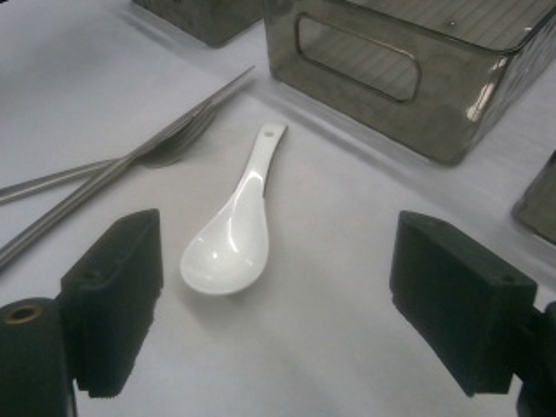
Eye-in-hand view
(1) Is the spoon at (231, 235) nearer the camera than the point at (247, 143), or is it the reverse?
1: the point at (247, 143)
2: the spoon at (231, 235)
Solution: 2: the spoon at (231, 235)
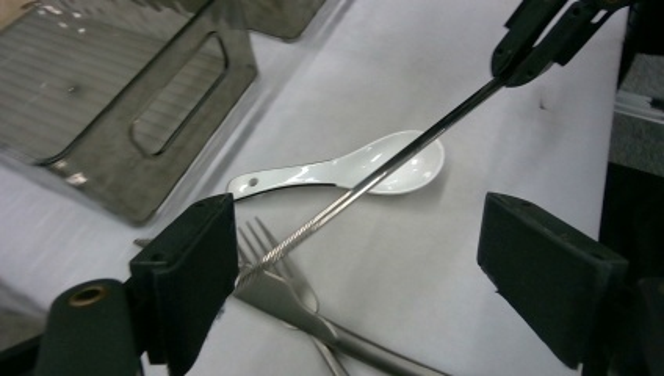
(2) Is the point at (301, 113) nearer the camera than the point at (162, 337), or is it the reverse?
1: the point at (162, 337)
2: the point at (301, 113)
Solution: 1: the point at (162, 337)
